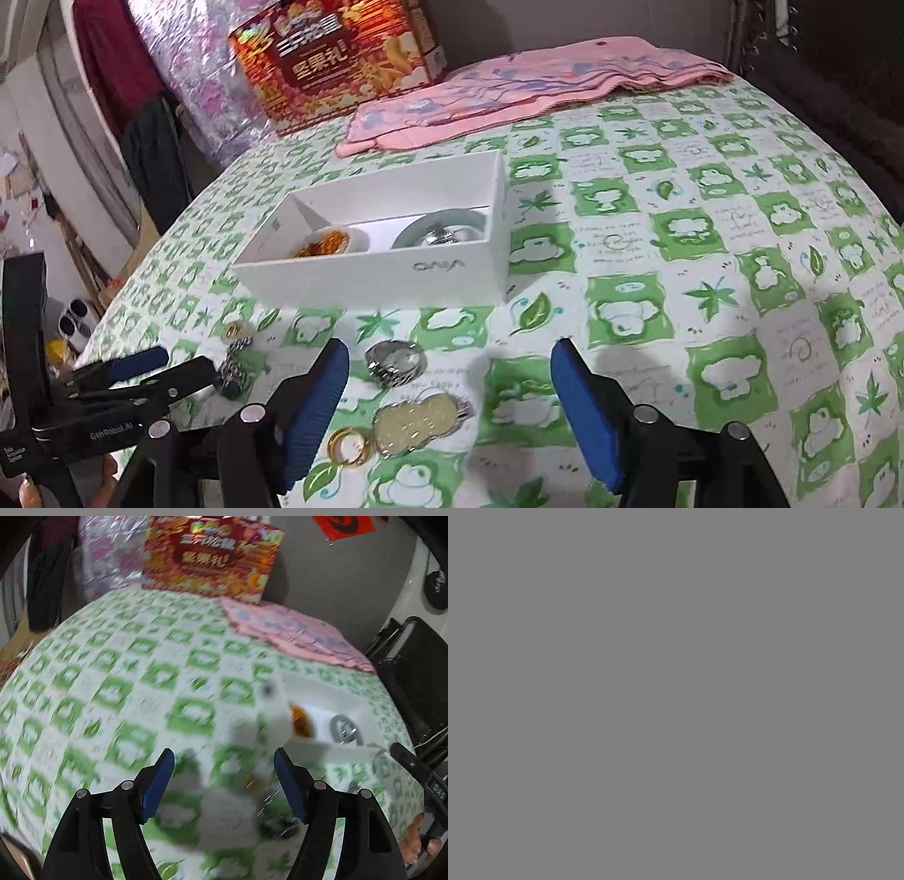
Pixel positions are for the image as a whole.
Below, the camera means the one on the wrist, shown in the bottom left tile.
est. distance the spot at pixel (287, 632) to the box at (327, 748)	31.2 cm
nearest pick (the spot at pixel (287, 632), the spot at pixel (250, 746))	The spot at pixel (250, 746)
range the spot at pixel (306, 614) to the spot at pixel (194, 685)	69.8 cm
the box at (327, 748) camera depth	14.0 cm
the spot at pixel (250, 746) → the spot at pixel (90, 717) length	16.7 cm
the spot at pixel (343, 608) distance from lens	55.8 cm
